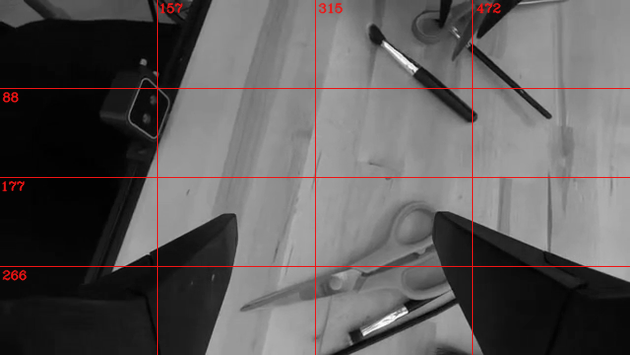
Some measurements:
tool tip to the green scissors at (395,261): 16.9 centimeters.
